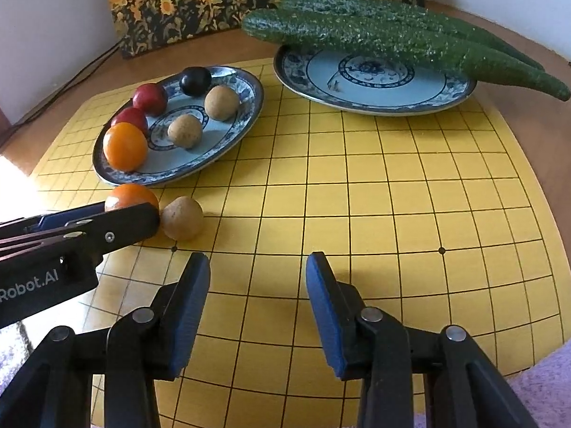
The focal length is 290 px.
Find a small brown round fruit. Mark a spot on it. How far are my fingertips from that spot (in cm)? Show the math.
Where the fingertips would meet: at (262, 265), depth ≈ 12.9 cm
Small brown round fruit: at (181, 222), depth ≈ 14.3 cm
Forward = object depth - fingertip depth = 14.3 - 12.9 = 1.4 cm
Right of the fingertips ≈ -4.1 cm
Down from the fingertips ≈ -1.7 cm
Straight-line distance = √(forward² + right² + down²) = √(1.4² + (-4.1)² + (-1.7)²) = 4.7 cm
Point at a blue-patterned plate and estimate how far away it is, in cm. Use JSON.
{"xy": [168, 163], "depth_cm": 19.8}
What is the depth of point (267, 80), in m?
0.251
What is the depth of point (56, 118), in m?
0.349
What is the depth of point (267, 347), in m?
0.111
